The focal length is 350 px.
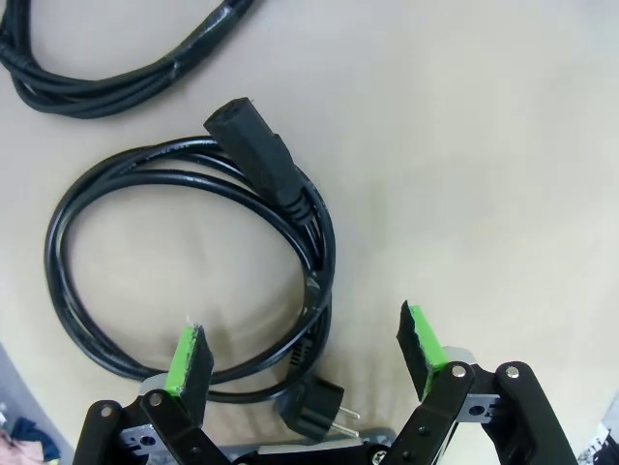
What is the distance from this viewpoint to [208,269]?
174 mm

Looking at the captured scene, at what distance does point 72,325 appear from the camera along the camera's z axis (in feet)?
0.541

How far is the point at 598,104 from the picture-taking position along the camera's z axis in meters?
0.159

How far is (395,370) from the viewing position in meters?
0.212

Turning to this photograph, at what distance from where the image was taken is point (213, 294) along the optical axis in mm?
180

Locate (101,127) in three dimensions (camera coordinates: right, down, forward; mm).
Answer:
(-101, -53, 143)

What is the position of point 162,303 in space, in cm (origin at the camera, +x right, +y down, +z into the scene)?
(-8.2, 3.6, 17.9)

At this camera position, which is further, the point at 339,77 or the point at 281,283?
the point at 281,283

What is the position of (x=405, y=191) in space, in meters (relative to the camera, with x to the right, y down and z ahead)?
(0.047, -0.023, 0.169)

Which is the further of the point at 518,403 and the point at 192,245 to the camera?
the point at 192,245

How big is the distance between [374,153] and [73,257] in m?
0.170

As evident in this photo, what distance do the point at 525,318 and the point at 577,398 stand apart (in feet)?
0.617

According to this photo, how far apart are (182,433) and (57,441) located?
2.359m

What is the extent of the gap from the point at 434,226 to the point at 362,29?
105 mm

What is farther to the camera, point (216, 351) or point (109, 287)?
point (216, 351)

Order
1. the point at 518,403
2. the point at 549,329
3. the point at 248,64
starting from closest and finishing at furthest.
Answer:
the point at 518,403
the point at 248,64
the point at 549,329

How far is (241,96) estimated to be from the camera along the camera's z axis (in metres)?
0.146

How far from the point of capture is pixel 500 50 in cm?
14.6

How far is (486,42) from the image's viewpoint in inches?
5.68

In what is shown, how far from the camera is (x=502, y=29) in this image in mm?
142

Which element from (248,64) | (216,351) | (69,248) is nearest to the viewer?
(248,64)

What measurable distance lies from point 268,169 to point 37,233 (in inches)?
5.66

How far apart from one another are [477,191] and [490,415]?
0.393 ft
